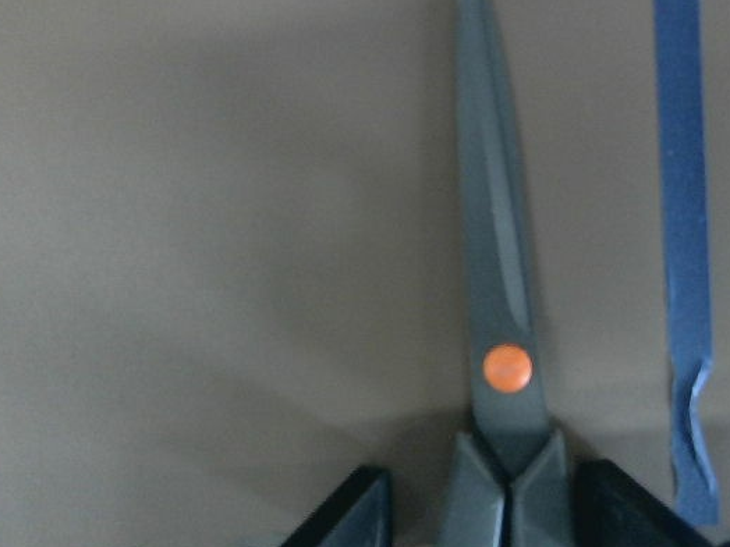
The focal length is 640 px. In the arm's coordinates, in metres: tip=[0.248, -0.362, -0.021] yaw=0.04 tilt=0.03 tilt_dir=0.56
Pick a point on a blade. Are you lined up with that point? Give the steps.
Blade: pixel (511, 419)
Spot straight below the gripper: (479, 486)
Gap right in the image ≈ 0.005 m
Gap up in the image ≈ 0.025 m
Image right, in the arm's axes = (cos(yaw), sin(yaw)) = (cos(0.04), sin(0.04)) = (0.999, 0.040)
Image up, in the arm's axes = (-sin(yaw), cos(yaw)) = (-0.040, 0.999)
Move = gap right × image right + gap up × image up = 0.005 × (0.999, 0.040) + 0.025 × (-0.040, 0.999) = (0.004, 0.025) m
Goal = tip + move = (0.248, -0.362) + (0.004, 0.025) = (0.252, -0.337) m
Distance to move = √(0.004² + 0.025²) = 0.025 m
Lined up (within 0.02 m)? 0.025 ≥ 0.02, so no
